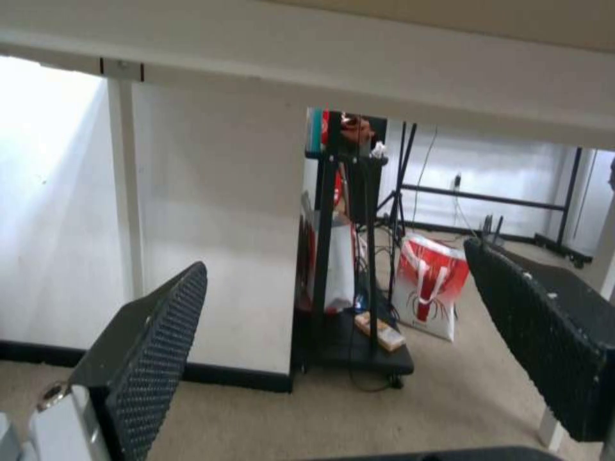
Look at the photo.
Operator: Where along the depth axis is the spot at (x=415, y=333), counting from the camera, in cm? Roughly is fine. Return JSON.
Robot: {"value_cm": 137}
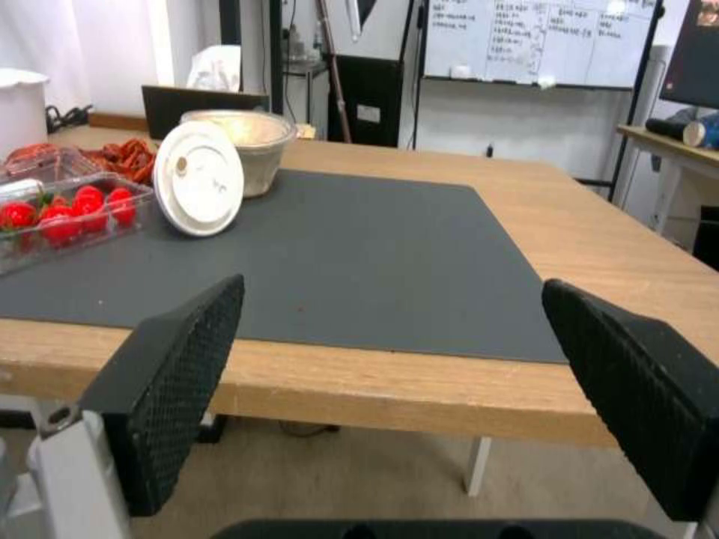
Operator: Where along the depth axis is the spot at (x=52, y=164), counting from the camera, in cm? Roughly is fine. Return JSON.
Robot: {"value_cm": 46}
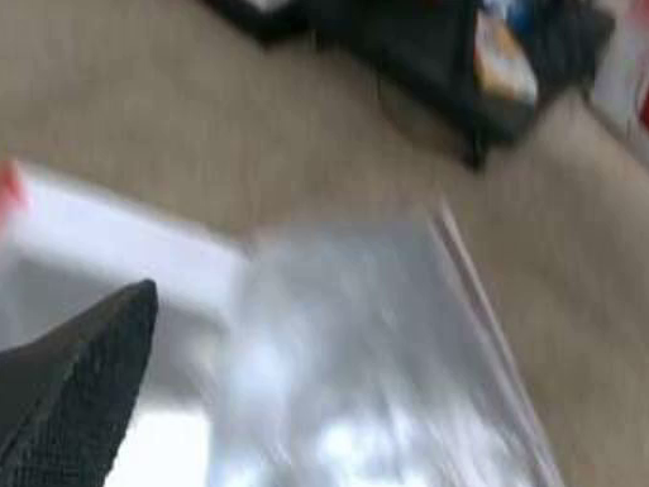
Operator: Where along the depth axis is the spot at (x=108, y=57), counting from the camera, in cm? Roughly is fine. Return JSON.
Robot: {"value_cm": 90}
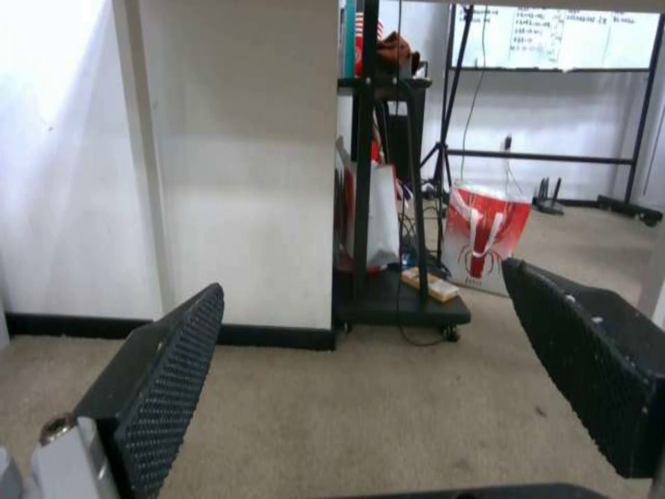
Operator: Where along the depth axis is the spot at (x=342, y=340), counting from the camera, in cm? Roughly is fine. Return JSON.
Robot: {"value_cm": 100}
